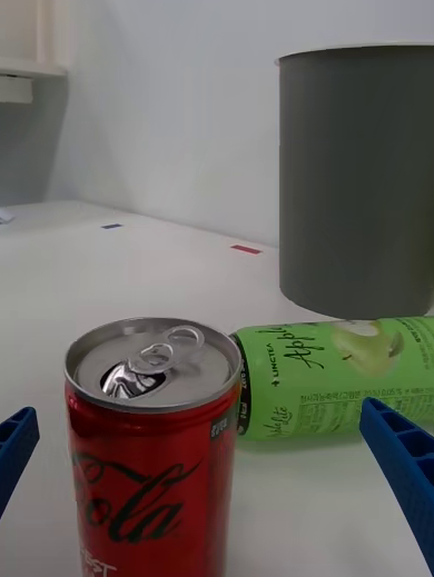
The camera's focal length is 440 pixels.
larger camera distance the green-labelled plastic bottle at [353, 377] or point [386, 278]	point [386, 278]
the gray bin at [375, 178] distance from viewpoint	360 millimetres
depth of the small red can at [150, 483]	114 millimetres
3D dist the small red can at [150, 483] to point [142, 508]	9 millimetres
